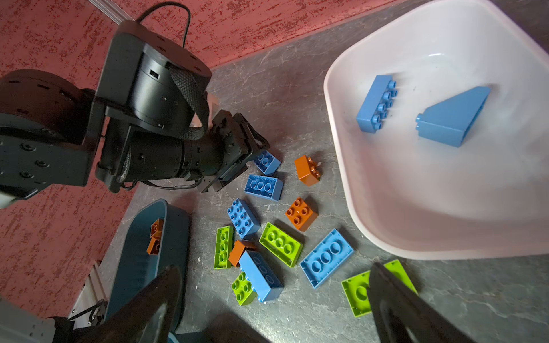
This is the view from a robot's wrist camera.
**Question:** The orange brick at (306, 166) vs. the blue brick at (332, 250): which is closer to the gripper fingertips?
**Answer:** blue brick

**Question:** With the orange brick at (306, 166) as the fixed target, is the green brick at (275, 239) moved down or up in the image?
**Answer:** up

